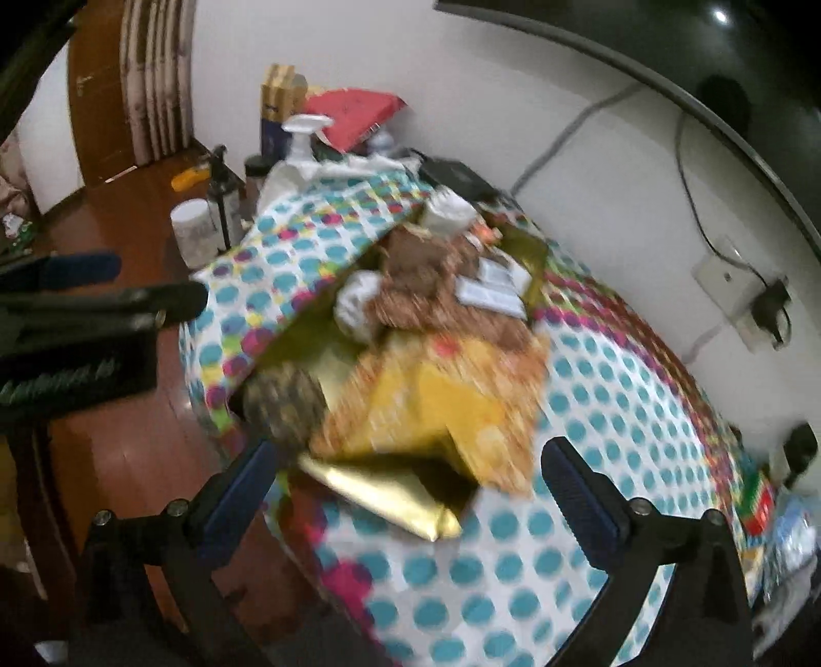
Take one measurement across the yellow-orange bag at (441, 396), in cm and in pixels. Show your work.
Real span ≈ 13.3 cm
Edges: (346, 379), (538, 415)
Span in pixels = √((538 - 346)² + (415 - 379)²) = 195 px
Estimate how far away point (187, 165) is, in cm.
147.8
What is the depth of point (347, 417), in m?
0.202
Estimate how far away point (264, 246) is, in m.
0.309
